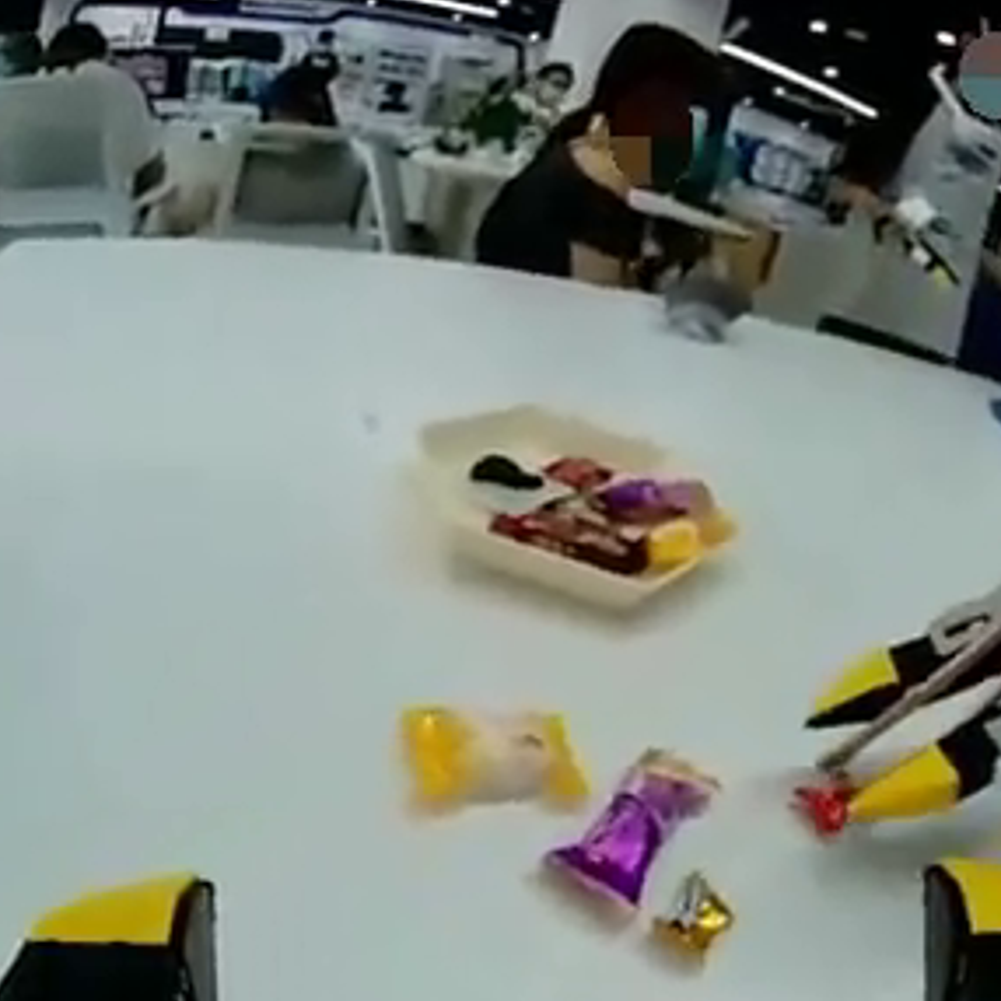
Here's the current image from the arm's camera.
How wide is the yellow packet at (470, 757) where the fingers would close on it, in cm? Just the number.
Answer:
3.6
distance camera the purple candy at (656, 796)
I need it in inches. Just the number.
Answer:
11.3
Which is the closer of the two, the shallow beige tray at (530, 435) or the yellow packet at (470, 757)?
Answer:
yellow packet
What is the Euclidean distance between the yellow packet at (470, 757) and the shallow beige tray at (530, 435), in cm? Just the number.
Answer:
31.1
